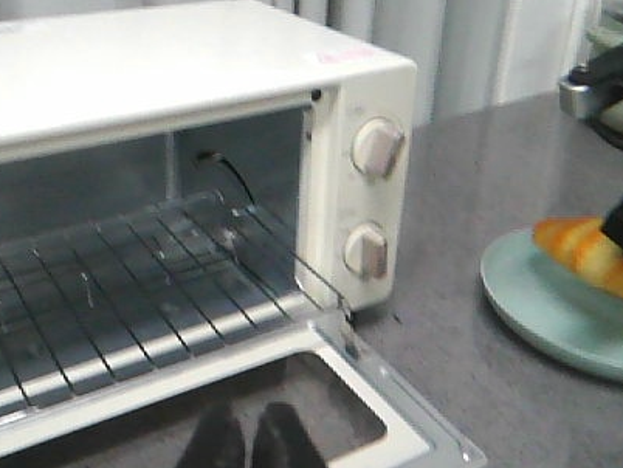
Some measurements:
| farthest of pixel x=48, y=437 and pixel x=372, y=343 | pixel x=372, y=343 |
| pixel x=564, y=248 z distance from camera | 58.9 centimetres |
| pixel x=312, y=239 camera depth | 53.3 centimetres |
